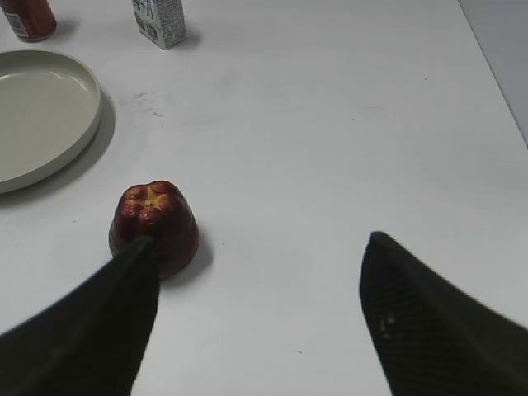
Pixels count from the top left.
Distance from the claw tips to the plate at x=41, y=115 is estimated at 449 millimetres.
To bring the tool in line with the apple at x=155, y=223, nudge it left.
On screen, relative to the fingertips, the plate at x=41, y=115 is higher.
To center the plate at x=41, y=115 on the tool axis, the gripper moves 249 millimetres left and 52 millimetres down.
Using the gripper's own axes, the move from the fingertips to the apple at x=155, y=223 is 77 millimetres left, 81 millimetres down and 167 millimetres forward.
